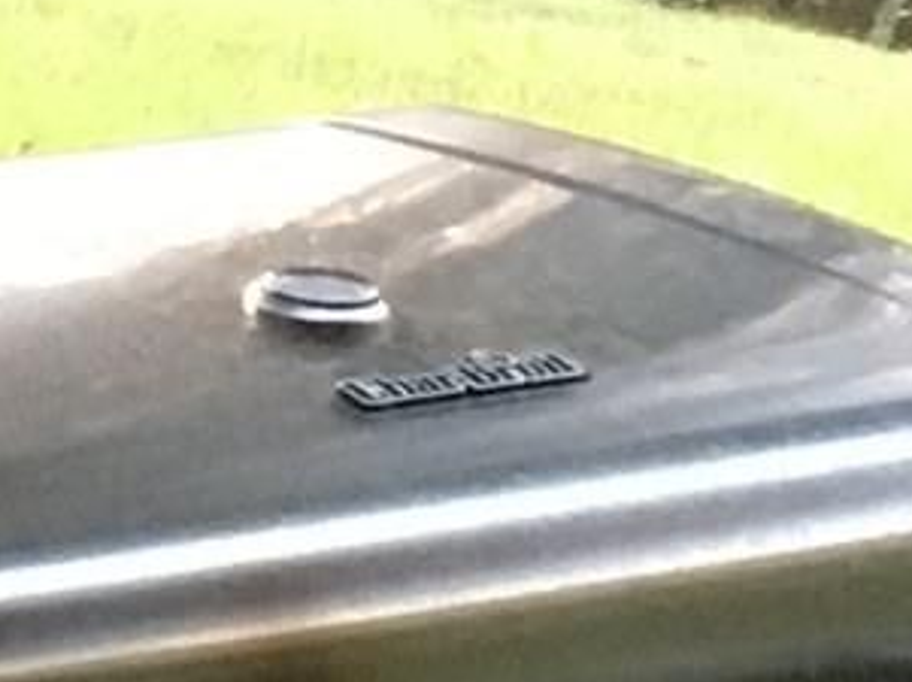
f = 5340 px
how far the char-broil logo seen at (465,380) from the point at (171,277)
(Unit: feet)
Answer: Around 0.7 feet
how far the point at (574,401) from the point at (701,265)
(Unit: feet)
Answer: Around 0.7 feet
the camera and the point at (425,216) more than 4 feet apart? Return a boolean.
Answer: True
does the char-broil logo exceed 4 feet in distance from the camera
Return a boolean.
Answer: True
Camera distance of the point at (701,265), in feet?
Answer: Around 8.7 feet
